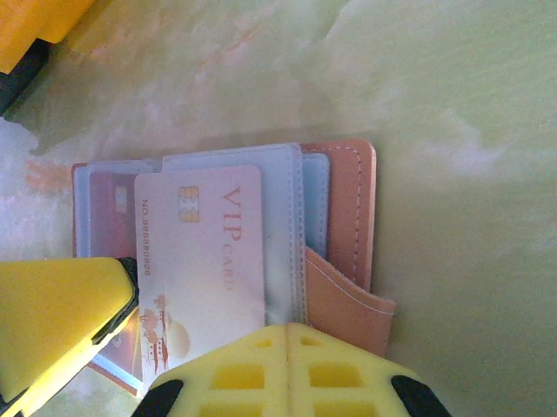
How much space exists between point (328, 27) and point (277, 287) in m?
0.076

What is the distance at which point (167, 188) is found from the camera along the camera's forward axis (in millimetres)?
110

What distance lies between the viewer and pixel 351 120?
9.4 cm

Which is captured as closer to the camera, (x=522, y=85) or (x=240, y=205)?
(x=522, y=85)

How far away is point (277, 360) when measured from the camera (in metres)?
0.071

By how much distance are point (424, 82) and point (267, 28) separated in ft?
0.190

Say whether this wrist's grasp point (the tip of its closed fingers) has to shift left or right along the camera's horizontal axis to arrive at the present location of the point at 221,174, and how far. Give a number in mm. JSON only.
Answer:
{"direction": "left", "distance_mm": 19}

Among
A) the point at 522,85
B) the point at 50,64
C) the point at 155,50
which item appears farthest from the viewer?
the point at 50,64

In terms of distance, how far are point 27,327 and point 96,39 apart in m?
0.164

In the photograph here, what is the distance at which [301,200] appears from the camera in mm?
88

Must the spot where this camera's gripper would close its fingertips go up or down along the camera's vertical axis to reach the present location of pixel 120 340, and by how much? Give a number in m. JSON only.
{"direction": "down", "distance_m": 0.019}

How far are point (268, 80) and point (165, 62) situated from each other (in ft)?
0.199

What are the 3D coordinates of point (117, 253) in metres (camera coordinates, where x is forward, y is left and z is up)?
(0.144, 0.070, -0.019)

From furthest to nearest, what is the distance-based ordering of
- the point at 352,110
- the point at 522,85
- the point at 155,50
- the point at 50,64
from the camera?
the point at 50,64 → the point at 155,50 → the point at 352,110 → the point at 522,85

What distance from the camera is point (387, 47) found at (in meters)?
0.089

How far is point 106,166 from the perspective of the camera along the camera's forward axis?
5.92 inches

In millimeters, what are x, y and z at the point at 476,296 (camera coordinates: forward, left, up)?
(75, -44, -20)

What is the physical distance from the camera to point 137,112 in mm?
158

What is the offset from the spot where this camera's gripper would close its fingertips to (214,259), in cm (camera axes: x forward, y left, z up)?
(0.8, 2.1, 2.2)

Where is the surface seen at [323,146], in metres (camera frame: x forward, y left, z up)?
(0.097, -0.012, 0.018)

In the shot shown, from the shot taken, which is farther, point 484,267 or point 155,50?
point 155,50

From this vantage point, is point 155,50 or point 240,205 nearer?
point 240,205

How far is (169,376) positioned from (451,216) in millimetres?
70

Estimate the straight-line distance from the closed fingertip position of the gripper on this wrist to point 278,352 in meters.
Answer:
0.019

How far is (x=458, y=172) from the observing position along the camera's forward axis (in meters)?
0.078

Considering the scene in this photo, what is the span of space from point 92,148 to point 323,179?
14.8 cm

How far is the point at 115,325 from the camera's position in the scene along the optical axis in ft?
0.399
